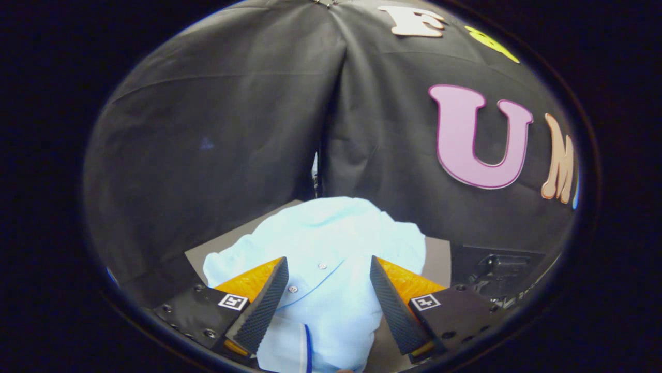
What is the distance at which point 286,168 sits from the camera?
356 millimetres

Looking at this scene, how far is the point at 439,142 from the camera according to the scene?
360 mm

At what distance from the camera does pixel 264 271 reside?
0.363 feet

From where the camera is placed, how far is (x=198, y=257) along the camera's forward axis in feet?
0.60

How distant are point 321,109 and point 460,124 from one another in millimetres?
355

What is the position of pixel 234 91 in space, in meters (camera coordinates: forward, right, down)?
(0.202, -0.176, -0.203)

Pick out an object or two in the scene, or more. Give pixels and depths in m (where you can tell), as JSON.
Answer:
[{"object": "light blue buttoned shirt", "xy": [320, 243]}, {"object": "black cloth wall", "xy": [217, 129], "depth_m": 0.212}]

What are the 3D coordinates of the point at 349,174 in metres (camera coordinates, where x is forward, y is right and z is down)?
(0.517, 0.044, -0.066)

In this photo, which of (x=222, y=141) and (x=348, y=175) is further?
(x=348, y=175)

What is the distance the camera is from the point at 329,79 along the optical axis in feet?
1.10

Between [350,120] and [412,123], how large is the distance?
0.577 feet

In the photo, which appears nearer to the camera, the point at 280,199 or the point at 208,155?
the point at 208,155

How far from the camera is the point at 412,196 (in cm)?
47.3

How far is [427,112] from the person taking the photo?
0.34m

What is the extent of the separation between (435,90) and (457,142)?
16.3 centimetres

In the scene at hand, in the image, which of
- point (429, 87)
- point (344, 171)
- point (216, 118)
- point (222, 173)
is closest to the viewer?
point (216, 118)

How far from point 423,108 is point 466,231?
16.82 inches

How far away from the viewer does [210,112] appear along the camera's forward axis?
189mm
